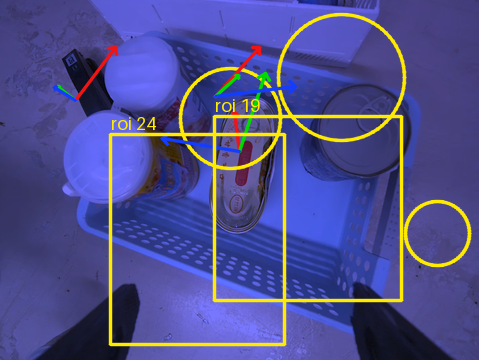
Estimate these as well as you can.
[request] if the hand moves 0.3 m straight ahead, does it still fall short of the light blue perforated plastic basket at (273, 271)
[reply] no
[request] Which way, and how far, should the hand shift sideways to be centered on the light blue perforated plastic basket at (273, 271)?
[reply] right by 0.034 m
